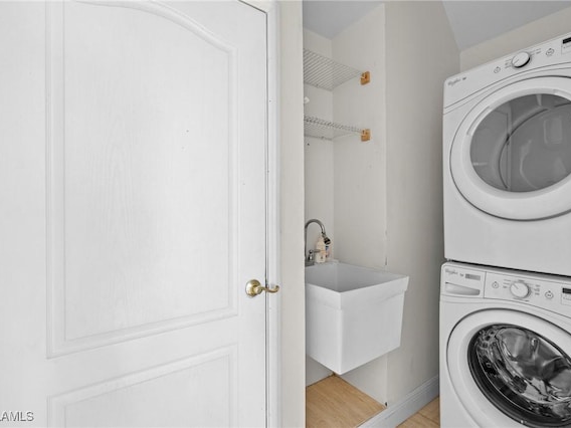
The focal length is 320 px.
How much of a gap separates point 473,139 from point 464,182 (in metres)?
0.21

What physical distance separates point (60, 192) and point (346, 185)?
5.00 feet

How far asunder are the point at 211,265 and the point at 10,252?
0.51 meters

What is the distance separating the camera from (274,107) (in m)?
1.20

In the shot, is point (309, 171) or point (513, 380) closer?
point (513, 380)

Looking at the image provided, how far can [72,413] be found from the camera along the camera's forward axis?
851mm

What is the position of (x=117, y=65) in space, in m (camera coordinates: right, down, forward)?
(-0.47, -0.41, 0.89)

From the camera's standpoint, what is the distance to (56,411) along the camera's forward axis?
32.5 inches

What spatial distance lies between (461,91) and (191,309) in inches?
61.6

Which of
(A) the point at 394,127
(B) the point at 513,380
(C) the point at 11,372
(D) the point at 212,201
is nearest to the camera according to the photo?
(C) the point at 11,372

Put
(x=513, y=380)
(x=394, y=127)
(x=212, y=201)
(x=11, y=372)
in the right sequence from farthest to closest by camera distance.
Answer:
1. (x=394, y=127)
2. (x=513, y=380)
3. (x=212, y=201)
4. (x=11, y=372)

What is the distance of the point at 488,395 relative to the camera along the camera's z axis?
142cm

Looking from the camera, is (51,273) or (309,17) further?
(309,17)

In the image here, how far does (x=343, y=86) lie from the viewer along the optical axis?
2008 mm

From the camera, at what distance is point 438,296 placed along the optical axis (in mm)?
2053

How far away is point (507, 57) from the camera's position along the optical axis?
55.2 inches

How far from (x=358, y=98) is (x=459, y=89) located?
0.54 metres

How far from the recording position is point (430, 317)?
1986mm

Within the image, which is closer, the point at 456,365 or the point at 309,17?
the point at 456,365

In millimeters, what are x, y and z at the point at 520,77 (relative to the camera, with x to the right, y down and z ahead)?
(991, -575, 1347)

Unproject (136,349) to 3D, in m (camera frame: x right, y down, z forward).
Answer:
(-0.44, 0.40, 0.94)

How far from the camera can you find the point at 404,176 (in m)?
1.84

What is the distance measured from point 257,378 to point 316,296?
398mm
